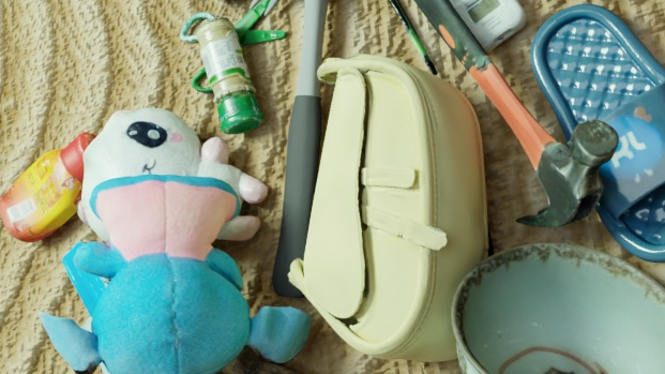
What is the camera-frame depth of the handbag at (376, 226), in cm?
76.8
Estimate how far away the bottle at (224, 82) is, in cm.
93.1
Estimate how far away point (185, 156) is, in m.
0.868
